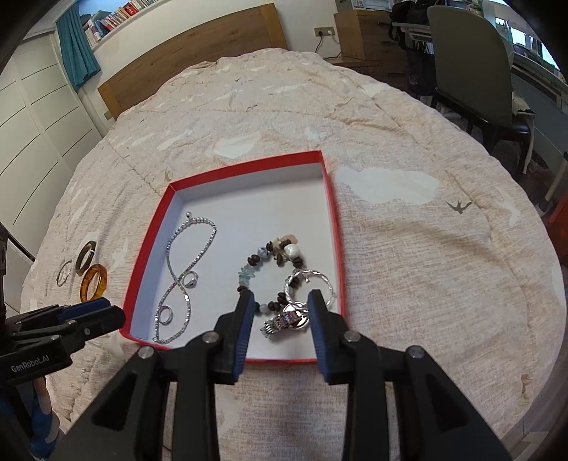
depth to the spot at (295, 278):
18 cm
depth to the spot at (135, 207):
32 cm
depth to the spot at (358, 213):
20 cm
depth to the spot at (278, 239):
21 cm
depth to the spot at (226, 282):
20 cm
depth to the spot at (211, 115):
53 cm
